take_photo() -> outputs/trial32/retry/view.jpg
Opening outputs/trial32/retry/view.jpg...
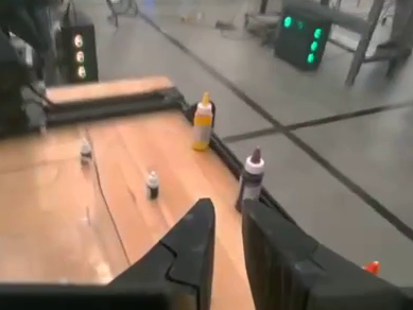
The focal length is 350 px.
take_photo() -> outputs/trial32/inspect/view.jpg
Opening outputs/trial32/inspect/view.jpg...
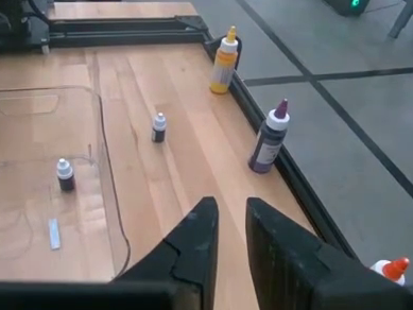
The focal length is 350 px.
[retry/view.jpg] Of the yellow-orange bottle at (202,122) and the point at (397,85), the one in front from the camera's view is the yellow-orange bottle at (202,122).
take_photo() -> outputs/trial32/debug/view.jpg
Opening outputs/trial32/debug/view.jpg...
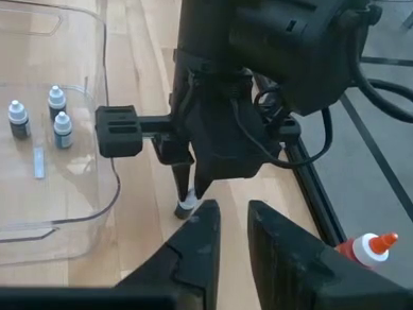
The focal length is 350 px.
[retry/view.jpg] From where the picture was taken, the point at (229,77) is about 317 centimetres away.
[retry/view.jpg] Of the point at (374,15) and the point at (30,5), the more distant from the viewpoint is the point at (374,15).
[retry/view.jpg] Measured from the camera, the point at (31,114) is 70 centimetres away.
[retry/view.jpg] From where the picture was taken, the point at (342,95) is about 307 centimetres away.
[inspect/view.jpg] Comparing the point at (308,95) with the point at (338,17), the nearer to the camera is the point at (308,95).
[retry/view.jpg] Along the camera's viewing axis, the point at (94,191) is 57 centimetres out.
